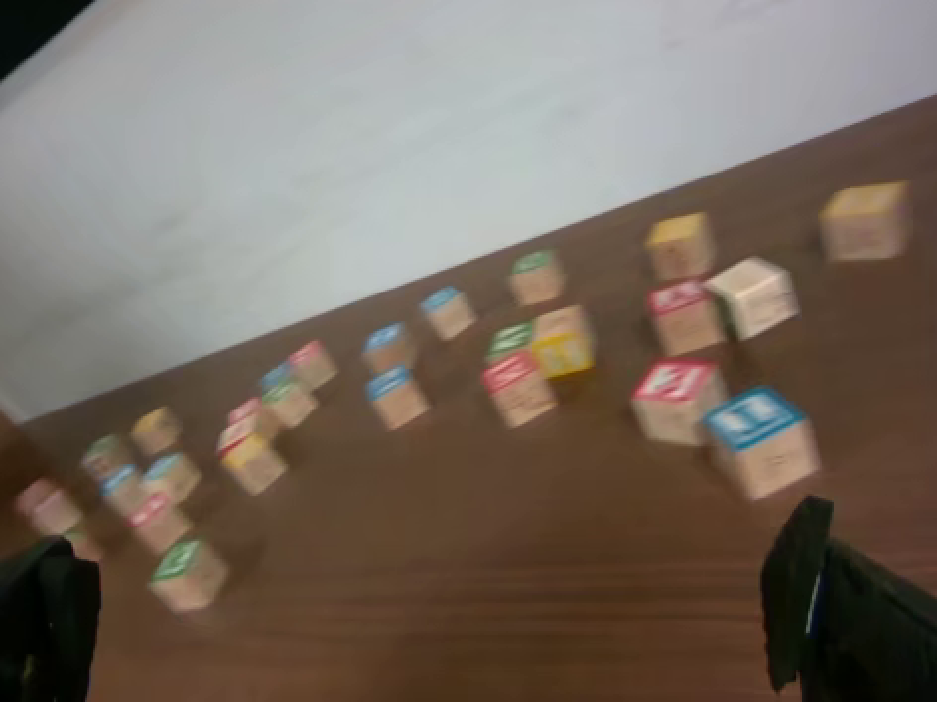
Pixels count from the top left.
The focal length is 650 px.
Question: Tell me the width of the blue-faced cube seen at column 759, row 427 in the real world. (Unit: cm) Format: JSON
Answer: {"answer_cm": 4.0}

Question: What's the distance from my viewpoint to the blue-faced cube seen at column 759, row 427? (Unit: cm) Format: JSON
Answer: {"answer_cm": 27.2}

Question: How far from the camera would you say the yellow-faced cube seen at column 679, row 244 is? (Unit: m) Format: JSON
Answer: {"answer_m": 0.434}

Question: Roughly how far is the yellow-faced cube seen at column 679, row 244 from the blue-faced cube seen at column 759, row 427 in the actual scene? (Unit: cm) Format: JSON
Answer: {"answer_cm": 19.5}

